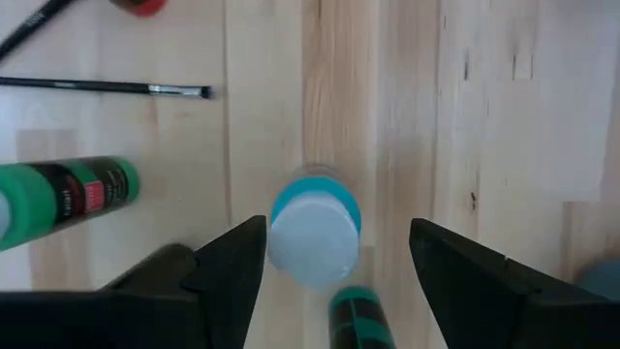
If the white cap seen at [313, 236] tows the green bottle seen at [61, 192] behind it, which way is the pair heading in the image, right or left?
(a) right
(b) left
a
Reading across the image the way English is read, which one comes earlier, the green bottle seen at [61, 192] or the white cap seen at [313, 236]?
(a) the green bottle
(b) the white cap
a
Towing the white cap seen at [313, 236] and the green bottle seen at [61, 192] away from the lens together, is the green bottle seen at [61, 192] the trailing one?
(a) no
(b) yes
a
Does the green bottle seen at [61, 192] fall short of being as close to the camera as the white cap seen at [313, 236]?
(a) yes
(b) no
a
